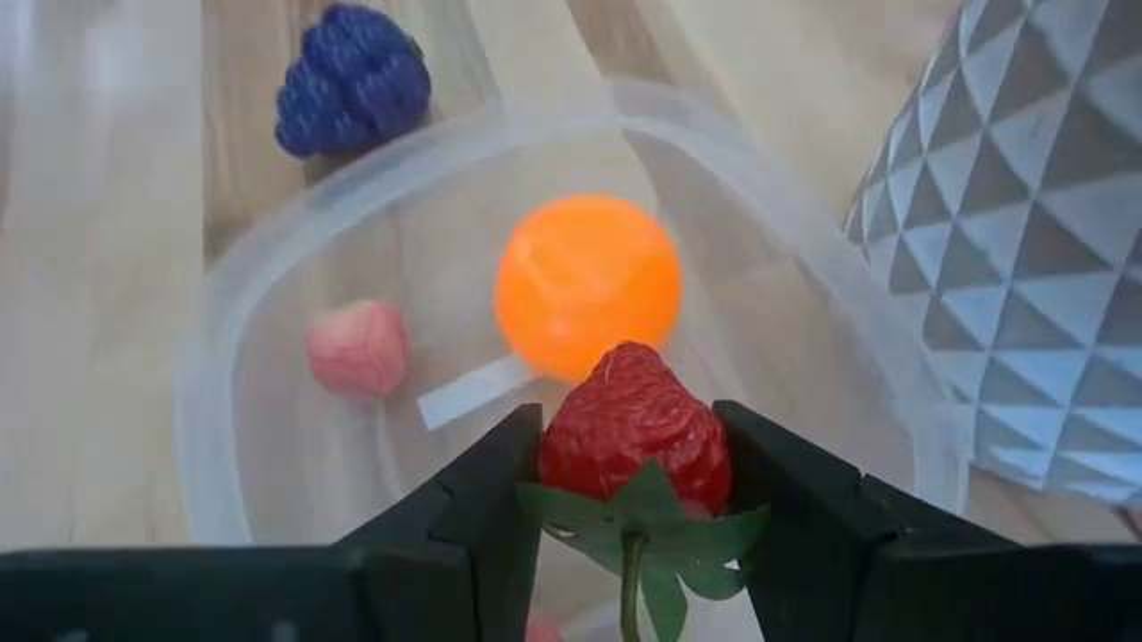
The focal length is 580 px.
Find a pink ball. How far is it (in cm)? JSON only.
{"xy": [354, 341], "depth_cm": 17.1}
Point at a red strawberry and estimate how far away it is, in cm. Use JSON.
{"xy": [628, 419], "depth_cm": 8.8}
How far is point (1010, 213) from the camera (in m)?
0.11
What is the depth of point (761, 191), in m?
0.22
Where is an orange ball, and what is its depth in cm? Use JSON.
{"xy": [589, 282], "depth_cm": 14.7}
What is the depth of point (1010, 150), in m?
0.10
